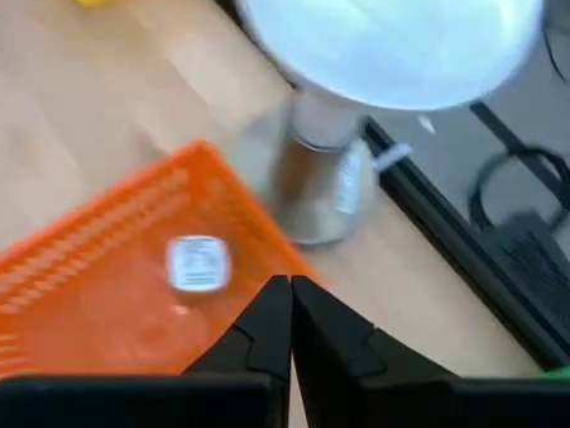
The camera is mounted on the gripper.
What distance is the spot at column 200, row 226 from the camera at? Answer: 251 millimeters
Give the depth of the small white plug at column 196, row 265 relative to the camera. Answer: 208 millimeters
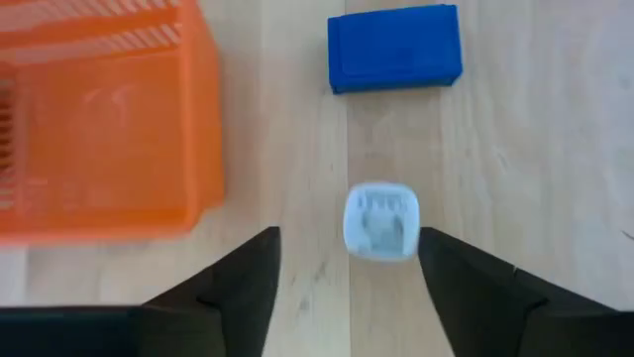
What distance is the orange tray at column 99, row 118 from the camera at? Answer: 181 millimeters
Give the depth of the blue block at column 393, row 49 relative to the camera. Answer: 148 millimeters
